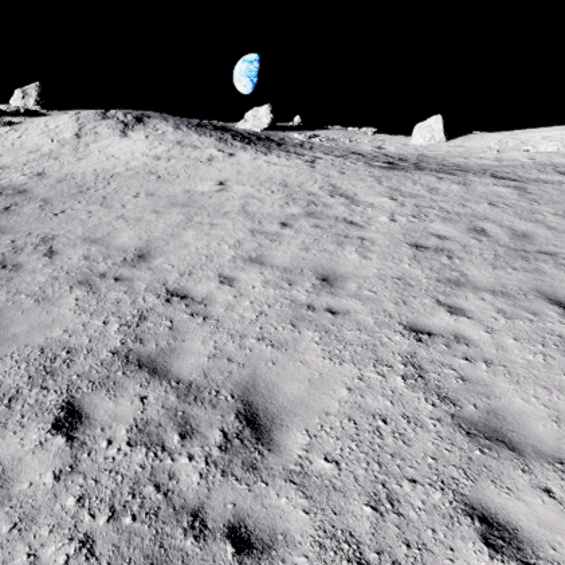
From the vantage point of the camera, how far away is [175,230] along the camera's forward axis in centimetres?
1130

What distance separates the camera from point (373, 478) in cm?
400

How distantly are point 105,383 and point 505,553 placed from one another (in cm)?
432

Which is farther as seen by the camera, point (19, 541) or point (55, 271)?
point (55, 271)

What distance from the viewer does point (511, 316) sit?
7.00 metres

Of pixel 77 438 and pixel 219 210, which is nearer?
pixel 77 438

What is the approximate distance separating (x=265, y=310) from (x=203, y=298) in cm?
118

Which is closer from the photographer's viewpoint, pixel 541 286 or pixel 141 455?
pixel 141 455

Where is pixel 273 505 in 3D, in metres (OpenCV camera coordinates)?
(-0.08, 1.89, 3.72)

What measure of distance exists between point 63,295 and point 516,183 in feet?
57.3

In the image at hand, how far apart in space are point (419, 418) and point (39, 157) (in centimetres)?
2405

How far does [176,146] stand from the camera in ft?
84.0

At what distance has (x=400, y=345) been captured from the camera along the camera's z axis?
6166mm

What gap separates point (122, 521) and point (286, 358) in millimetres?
2795

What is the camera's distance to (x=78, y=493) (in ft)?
12.3

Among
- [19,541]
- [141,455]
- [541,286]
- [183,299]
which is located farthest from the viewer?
[541,286]

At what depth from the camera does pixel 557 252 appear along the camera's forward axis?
973 cm

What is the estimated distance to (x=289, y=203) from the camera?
14407 mm

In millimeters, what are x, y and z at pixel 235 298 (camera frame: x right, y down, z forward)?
(-824, 269, 7529)

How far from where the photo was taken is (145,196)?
1500 cm

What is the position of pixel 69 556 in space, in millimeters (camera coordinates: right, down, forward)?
(-1574, 2012, 3233)

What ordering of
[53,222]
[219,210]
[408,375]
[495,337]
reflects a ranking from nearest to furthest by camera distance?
[408,375] < [495,337] < [53,222] < [219,210]

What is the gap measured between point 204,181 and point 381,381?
14.3 meters
